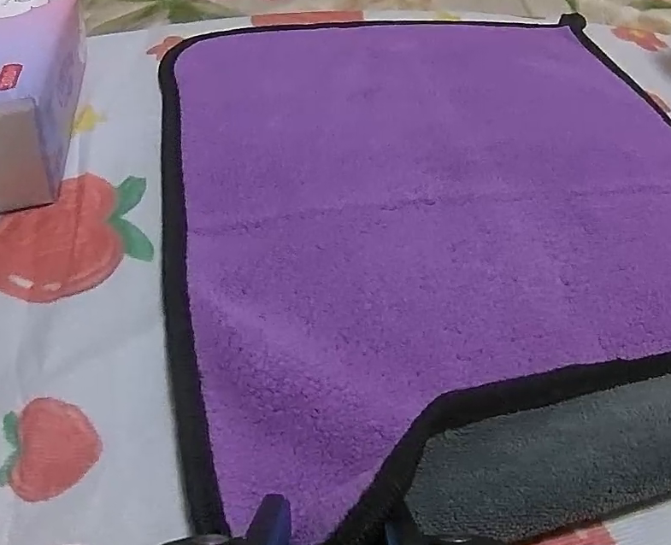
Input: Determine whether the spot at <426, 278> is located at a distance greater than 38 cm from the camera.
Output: no
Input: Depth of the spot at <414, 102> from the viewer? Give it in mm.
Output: ~322 mm
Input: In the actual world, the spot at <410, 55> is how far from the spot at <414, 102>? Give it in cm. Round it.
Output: ~6 cm
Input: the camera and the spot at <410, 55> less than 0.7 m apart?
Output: yes
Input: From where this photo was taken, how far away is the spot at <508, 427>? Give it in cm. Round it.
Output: ~17 cm
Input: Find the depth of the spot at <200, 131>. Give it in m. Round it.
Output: ~0.29 m
